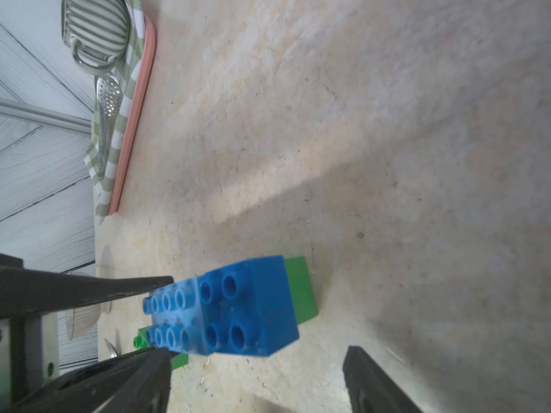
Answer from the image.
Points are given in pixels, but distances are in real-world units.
**Question:** Distance from the spot at pixel column 210, row 37 to the spot at pixel column 351, row 271?
**Answer:** 8.7 inches

**Question:** camera to the spot at pixel column 351, row 271 distance pls
**Answer:** 4.5 inches

**Question:** What distance is there between the spot at pixel column 455, row 229 and the spot at pixel column 442, row 126?
**Answer:** 1.5 inches

**Question:** How far is it from the spot at pixel column 490, row 326 over to the spot at pixel column 443, row 72?
**Answer:** 3.5 inches

**Question:** What's the distance from my viewpoint to the spot at pixel column 455, row 229?
**Answer:** 3.5 inches

